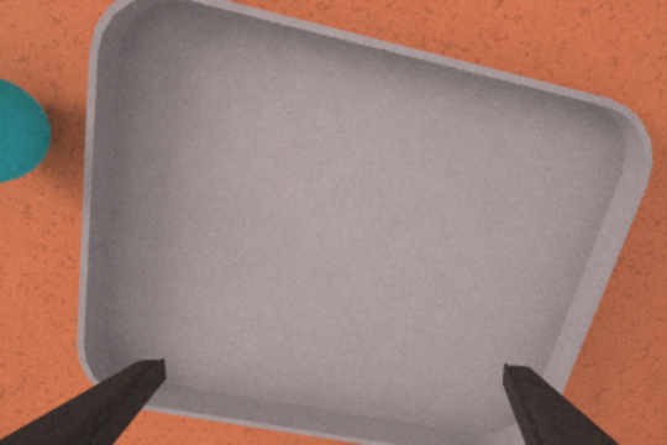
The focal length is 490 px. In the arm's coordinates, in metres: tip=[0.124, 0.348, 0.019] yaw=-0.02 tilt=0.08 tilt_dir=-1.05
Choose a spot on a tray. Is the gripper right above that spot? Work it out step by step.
Tray: pixel (339, 224)
Going straight down, the gripper lands at: (352, 224)
Gap right in the picture ≈ -0.006 m
Gap up in the picture ≈ 0.000 m
Picture right, in the arm's axes = (cos(yaw), sin(yaw)) = (cos(-0.02), sin(-0.02)) = (1.000, -0.020)
Picture up, in the arm's axes = (-sin(yaw), cos(yaw)) = (0.020, 1.000)
Move = gap right * picture right + gap up * picture up = -0.006 * (1.000, -0.020) + 0.000 * (0.020, 1.000) = (-0.006, 0.000) m
Target = tip + move = (0.124, 0.348) + (-0.006, 0.000) = (0.118, 0.348) m
Length of the move = sqrt((-0.006)^2 + 0.000^2) = 0.006 m
Lined up (within 0.02 m)? 0.006 < 0.02, so yes
